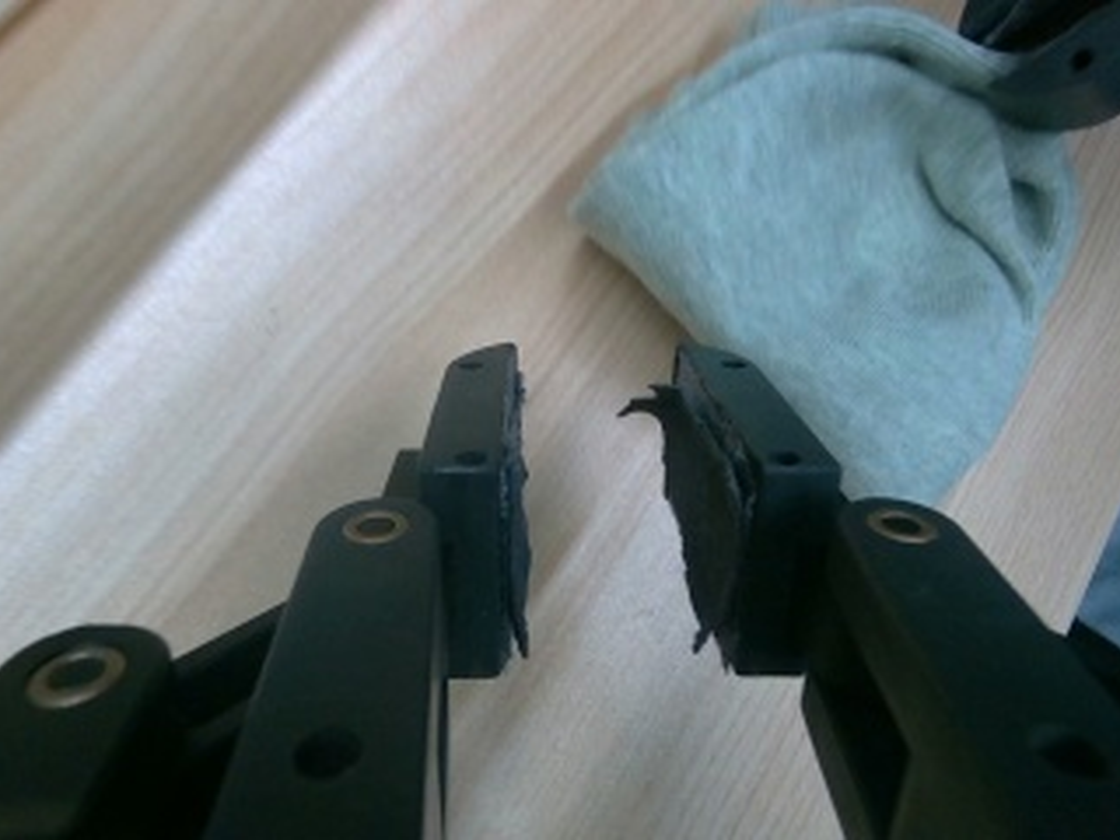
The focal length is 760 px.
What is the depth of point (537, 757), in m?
0.12
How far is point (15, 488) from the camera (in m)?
0.12
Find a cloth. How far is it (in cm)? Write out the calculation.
Pixel: (838, 218)
Endpoints: (719, 68), (1023, 372)
Apparent span = √((1023 − 719)² + (372 − 68)²) = 430 px
Physical span ≈ 6.9 cm
Distance from the camera = focal length × physical span / apparent span = 760 × 6.9 / 430 = 12.2 cm
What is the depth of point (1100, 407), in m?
0.15
